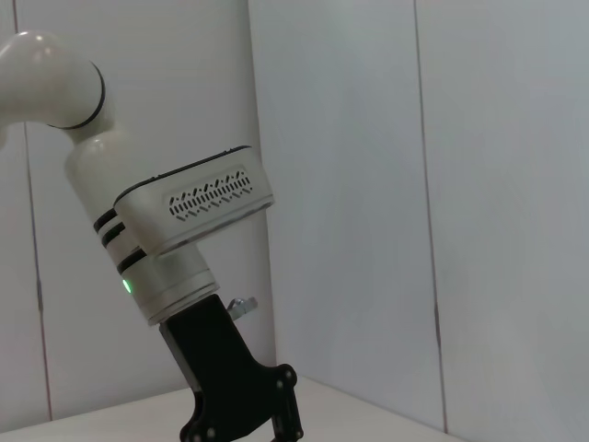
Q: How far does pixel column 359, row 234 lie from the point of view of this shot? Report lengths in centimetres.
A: 77.4
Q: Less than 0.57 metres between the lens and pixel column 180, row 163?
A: No
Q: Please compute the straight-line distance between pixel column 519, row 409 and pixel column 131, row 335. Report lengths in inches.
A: 23.3
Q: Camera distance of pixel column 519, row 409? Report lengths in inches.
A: 22.6
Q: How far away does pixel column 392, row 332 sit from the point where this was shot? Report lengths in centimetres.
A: 73.2
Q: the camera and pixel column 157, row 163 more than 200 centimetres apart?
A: No
